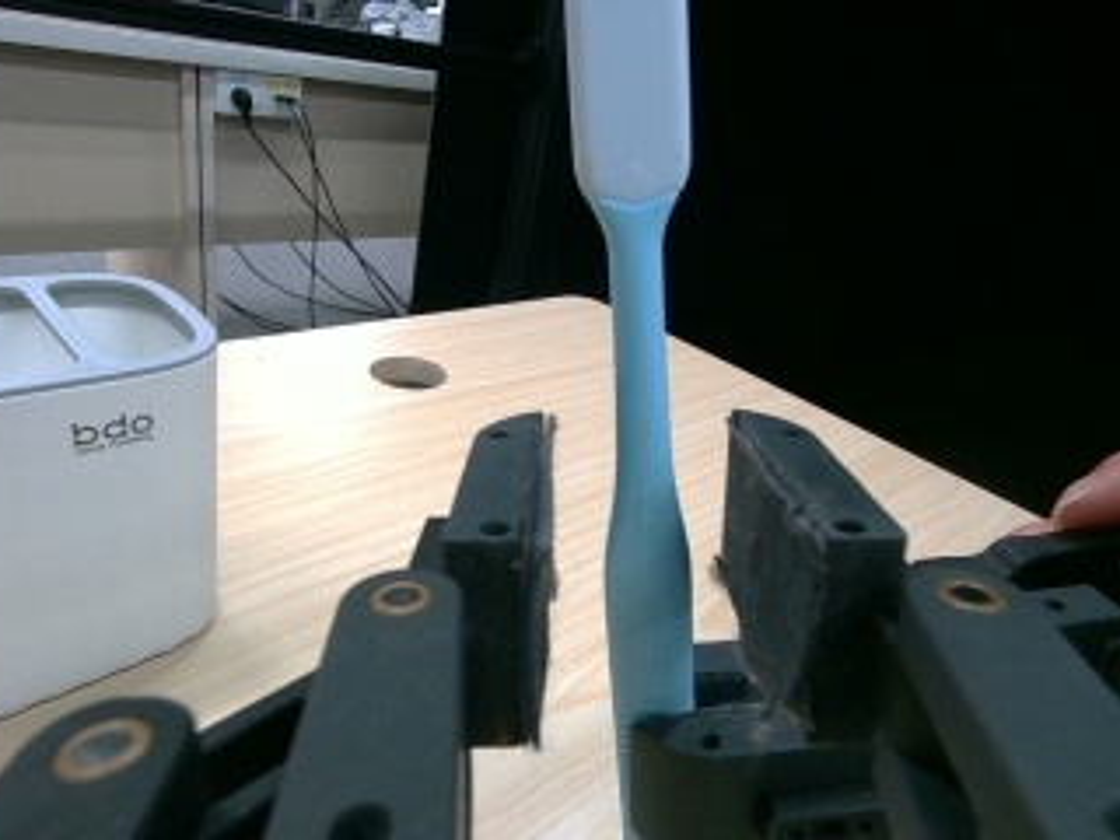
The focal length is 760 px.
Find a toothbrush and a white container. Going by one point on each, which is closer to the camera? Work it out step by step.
Toothbrush: at (610, 71), depth: about 9.1 cm
White container: at (29, 383), depth: about 18.9 cm
Comparison: 9.1 < 18.9
Closer: toothbrush
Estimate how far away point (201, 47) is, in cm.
134.9
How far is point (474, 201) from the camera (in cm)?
146.2
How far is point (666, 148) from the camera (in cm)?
9.4
